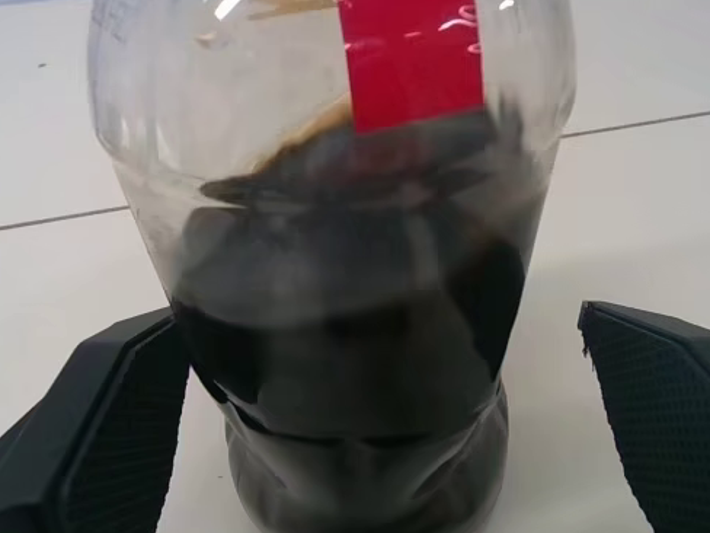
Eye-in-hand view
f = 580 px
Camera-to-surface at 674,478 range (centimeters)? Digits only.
7.5
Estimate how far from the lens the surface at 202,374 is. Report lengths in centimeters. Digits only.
8.1
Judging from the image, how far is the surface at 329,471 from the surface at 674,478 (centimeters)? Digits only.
4.6
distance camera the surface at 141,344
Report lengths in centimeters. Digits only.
7.6
